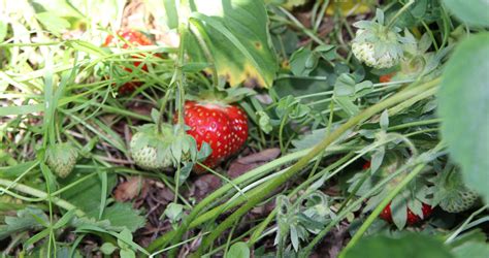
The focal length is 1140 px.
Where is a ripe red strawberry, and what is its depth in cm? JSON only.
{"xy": [410, 213], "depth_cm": 48.5}
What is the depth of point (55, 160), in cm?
48.6
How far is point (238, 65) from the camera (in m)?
0.530
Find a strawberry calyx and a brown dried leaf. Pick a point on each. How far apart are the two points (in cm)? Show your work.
Strawberry calyx: at (401, 200), depth ≈ 48.0 cm
Brown dried leaf: at (129, 189), depth ≈ 52.8 cm
Gap across the image ≈ 11.9 cm
Depth gap = 52.8 - 48.0 = 4.8 cm
Distance = sqrt(gap across the image^2 + depth gap^2) = sqrt(11.9^2 + 4.8^2) = 12.8 cm
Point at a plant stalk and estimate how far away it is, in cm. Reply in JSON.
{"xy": [313, 155], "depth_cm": 43.1}
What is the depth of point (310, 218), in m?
0.444
